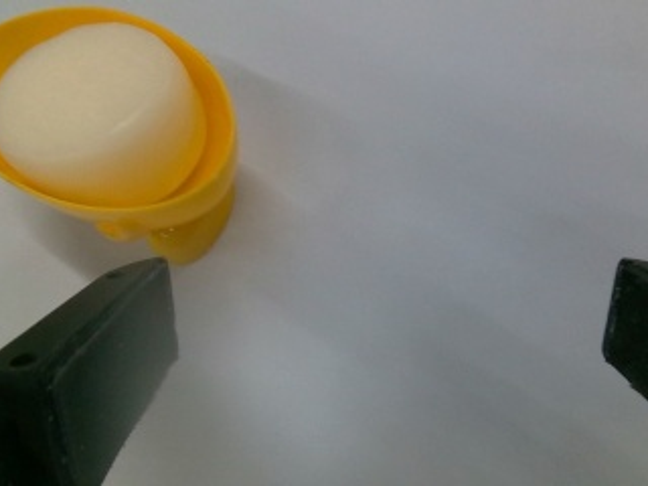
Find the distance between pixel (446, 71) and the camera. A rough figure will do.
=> About 21 cm.
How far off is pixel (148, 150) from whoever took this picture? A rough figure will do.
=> About 14 cm.
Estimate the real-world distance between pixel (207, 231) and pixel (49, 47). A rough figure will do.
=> About 8 cm.
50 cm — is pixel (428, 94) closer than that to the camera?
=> Yes.
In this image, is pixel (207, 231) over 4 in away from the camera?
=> Yes.
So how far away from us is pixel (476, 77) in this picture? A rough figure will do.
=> About 20 cm.
